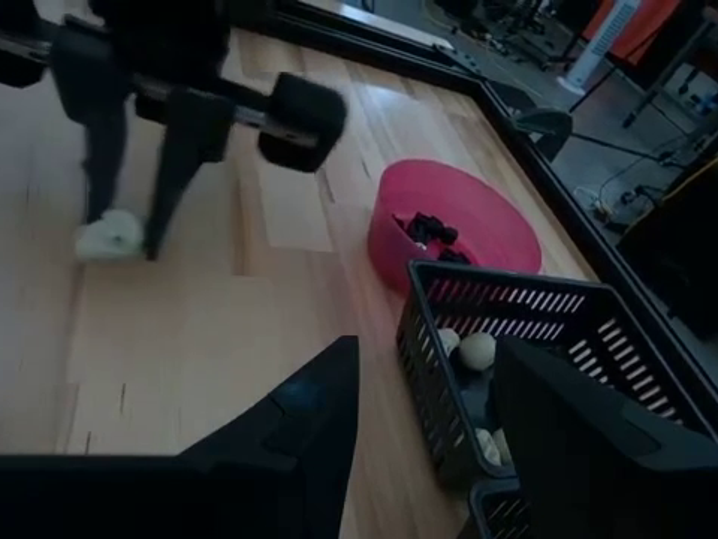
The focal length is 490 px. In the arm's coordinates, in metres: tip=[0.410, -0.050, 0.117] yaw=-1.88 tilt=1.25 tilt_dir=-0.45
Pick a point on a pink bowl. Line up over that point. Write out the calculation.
Pink bowl: at (425, 186)
Spot straight below the gripper: below the picture
Offset right in the picture: about 0.060 m
Offset up in the picture: about 0.244 m
Picture right, in the arm's axes = (cos(yaw), sin(yaw)) = (cos(-1.88), sin(-1.88)) = (-0.304, -0.953)
Picture up, in the arm's axes = (-sin(yaw), cos(yaw)) = (0.953, -0.304)
Move = offset right * picture right + offset up * picture up = 0.060 * (-0.304, -0.953) + 0.244 * (0.953, -0.304) = (0.214, -0.131) m
Goal = tip + move = (0.410, -0.050) + (0.214, -0.131) = (0.624, -0.181) m
Length of the move = sqrt(0.214^2 + (-0.131)^2) = 0.251 m
Lined up before moving (within 0.02 m)? 0.251 >= 0.02, so no
